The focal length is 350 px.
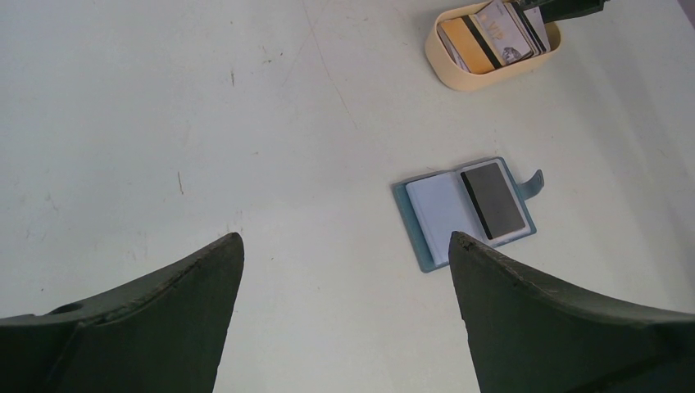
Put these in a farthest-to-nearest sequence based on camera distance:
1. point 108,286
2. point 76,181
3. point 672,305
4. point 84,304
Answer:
point 672,305
point 76,181
point 108,286
point 84,304

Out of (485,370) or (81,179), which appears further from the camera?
(81,179)

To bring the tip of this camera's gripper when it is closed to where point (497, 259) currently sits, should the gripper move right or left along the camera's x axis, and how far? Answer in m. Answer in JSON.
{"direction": "right", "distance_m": 0.046}

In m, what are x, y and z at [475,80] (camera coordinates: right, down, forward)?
(0.159, -0.147, 0.440)

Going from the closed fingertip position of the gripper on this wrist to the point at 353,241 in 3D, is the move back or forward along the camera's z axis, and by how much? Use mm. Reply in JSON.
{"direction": "forward", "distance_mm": 235}

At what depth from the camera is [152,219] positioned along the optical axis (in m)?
0.352

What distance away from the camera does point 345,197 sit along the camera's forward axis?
397 millimetres

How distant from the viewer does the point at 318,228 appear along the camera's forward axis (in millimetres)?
381

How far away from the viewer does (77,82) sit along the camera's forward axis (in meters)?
0.378

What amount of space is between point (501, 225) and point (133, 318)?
402mm

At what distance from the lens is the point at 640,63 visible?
554mm

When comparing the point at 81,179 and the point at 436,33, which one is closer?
the point at 81,179

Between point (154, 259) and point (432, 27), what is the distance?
419 mm

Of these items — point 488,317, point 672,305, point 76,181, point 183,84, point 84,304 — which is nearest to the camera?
point 84,304

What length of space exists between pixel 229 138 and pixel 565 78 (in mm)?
482

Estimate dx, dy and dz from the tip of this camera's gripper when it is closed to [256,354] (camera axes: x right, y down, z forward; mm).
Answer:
(-87, 131, 185)

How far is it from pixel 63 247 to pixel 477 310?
379mm

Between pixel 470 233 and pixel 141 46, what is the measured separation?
0.436 metres

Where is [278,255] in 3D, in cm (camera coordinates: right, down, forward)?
(-7.4, 6.0, 36.5)

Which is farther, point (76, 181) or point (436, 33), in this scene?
point (436, 33)

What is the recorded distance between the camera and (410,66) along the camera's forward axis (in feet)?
1.530

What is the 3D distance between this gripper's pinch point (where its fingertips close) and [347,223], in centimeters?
23.9

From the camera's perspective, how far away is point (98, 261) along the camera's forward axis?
1.089 ft

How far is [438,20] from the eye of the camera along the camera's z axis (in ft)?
1.467

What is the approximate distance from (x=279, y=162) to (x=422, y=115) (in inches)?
7.55

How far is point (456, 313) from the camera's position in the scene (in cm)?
38.3

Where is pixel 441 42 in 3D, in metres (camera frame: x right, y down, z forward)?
(0.114, -0.193, 0.434)
